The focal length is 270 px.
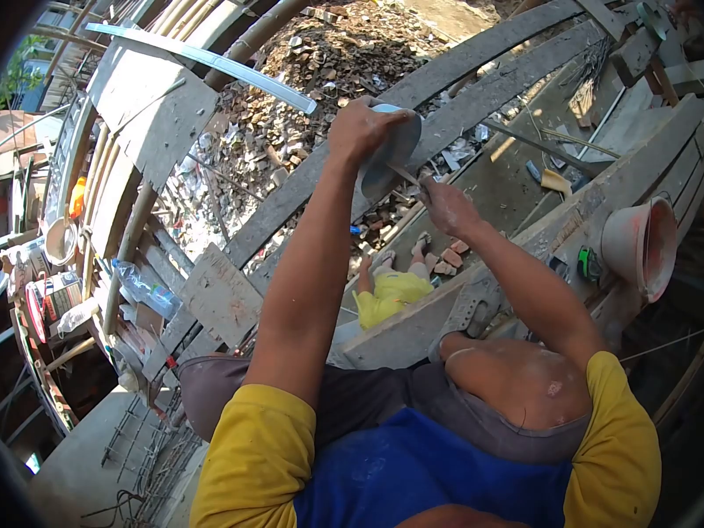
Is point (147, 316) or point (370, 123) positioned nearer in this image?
point (370, 123)

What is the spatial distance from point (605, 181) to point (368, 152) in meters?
0.62

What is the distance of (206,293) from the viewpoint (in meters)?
0.64

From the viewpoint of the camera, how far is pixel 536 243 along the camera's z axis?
1.616 feet

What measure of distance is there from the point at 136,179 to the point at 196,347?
585 millimetres

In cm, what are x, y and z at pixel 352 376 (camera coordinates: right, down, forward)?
(-0.1, 16.7, 38.0)

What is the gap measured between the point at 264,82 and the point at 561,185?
247.5 cm

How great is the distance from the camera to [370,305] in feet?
4.16

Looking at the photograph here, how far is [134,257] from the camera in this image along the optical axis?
76.1 centimetres

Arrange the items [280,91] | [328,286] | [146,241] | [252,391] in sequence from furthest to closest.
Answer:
[146,241]
[280,91]
[328,286]
[252,391]

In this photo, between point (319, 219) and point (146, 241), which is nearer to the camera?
point (319, 219)

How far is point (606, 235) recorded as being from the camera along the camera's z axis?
425 mm

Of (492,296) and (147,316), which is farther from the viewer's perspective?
(147,316)

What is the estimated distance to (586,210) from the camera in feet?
1.46

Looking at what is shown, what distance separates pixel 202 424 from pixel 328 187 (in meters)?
0.30

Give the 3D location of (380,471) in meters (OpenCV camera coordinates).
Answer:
(0.024, 0.204, 0.208)

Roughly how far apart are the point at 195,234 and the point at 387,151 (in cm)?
321.5

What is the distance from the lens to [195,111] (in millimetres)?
533

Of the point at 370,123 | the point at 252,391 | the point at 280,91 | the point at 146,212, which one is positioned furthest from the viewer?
the point at 146,212

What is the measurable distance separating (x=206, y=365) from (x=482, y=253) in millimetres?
397

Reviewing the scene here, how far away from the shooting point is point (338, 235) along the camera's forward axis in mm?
300

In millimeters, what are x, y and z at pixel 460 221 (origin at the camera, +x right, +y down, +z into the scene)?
(173, -69, 406)

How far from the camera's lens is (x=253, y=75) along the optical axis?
47.8 cm
